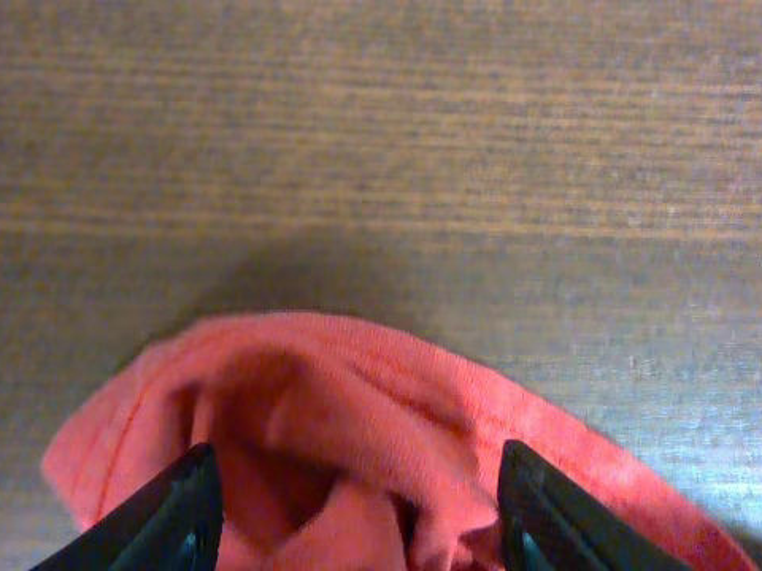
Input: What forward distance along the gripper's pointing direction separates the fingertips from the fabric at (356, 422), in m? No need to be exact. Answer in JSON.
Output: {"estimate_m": 0.01}
